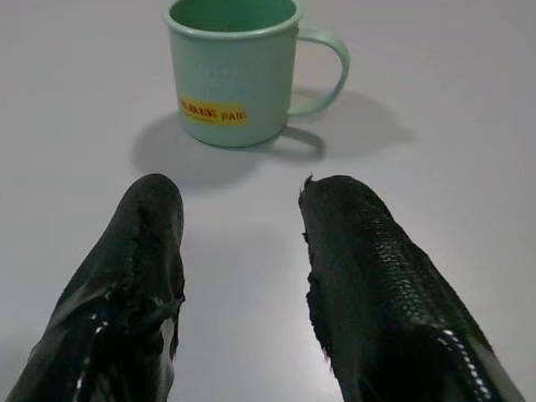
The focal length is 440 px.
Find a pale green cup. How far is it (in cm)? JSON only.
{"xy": [235, 35], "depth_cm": 22.4}
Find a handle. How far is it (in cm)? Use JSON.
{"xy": [336, 46], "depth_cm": 25.7}
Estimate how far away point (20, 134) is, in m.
0.307
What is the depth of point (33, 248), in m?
0.227
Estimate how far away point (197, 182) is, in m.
0.258
